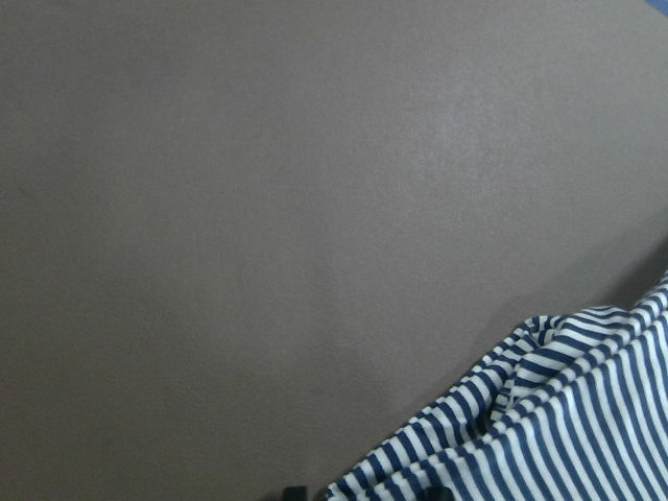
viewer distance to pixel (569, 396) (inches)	6.6
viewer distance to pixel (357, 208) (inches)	7.2
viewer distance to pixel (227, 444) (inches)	6.0
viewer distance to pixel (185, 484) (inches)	5.8
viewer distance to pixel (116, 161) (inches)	6.2
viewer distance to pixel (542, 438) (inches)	6.5
